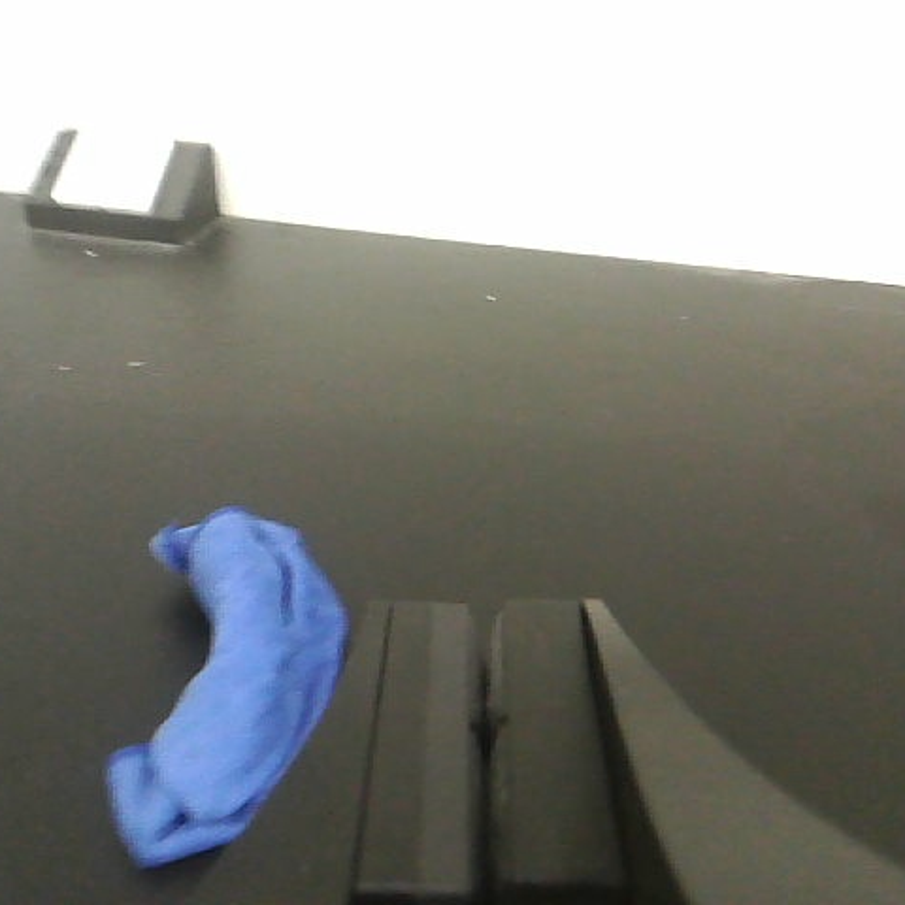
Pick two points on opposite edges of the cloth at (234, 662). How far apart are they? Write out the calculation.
Actual size ≈ 13.1 cm
Edge pixels: (198, 850), (263, 519)
Size in pixels = √((263 − 198)² + (850 − 519)²) = 337 px
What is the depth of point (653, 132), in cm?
81.0
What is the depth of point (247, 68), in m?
0.83
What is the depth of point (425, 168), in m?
0.85
